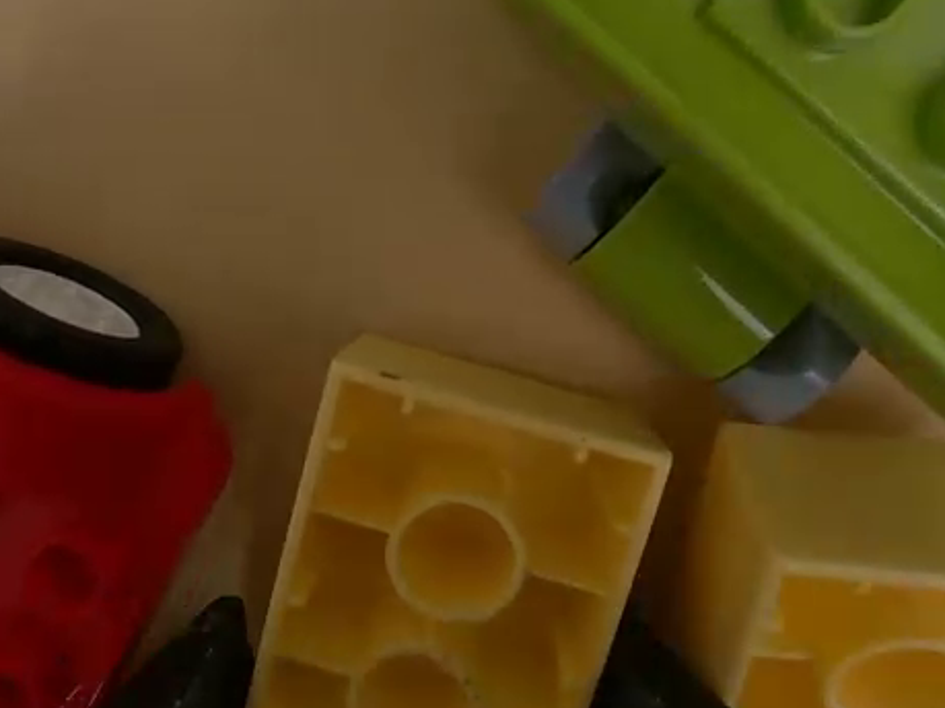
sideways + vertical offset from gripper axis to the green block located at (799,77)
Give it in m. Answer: The move is 0.034 m right and 0.064 m up.
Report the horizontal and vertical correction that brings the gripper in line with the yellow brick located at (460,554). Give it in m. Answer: 0.005 m right and 0.021 m up.
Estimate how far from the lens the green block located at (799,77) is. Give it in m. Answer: Around 0.068 m.
